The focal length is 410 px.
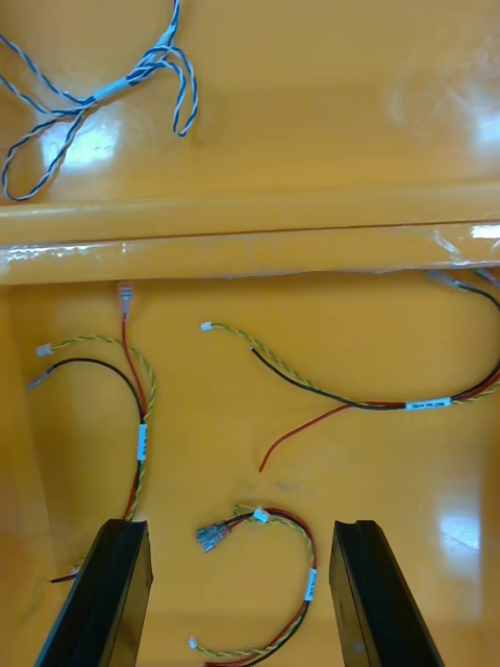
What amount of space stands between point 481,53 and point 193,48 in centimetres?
13.7

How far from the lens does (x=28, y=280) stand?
0.166 meters

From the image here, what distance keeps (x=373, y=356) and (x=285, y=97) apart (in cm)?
14.1

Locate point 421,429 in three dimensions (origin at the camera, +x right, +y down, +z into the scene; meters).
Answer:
(0.103, 0.055, 0.233)

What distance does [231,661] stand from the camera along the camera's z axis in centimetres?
27.9

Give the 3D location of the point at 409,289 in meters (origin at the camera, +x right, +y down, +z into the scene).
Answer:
(0.089, -0.023, 0.217)

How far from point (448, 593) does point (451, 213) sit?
0.239 metres

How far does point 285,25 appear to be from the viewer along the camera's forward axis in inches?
7.68

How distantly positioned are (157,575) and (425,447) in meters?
0.190

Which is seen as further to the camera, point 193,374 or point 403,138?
point 193,374

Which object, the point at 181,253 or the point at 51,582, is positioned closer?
the point at 181,253

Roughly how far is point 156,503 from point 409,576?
0.165 m

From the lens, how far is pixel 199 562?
26.5 cm

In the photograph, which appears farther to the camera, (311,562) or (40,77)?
(311,562)

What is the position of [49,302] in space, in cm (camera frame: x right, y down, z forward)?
(-11.0, -1.7, 23.4)

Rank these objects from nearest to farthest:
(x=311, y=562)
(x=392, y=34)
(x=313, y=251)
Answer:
(x=313, y=251)
(x=392, y=34)
(x=311, y=562)

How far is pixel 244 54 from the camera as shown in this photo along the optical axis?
19.9 cm

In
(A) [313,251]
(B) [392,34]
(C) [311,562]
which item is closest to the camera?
(A) [313,251]

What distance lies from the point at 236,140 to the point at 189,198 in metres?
0.073

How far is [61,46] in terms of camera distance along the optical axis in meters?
0.205

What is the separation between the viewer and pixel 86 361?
0.239m

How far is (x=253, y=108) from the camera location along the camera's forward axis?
204 millimetres

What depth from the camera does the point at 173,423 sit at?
0.245 meters
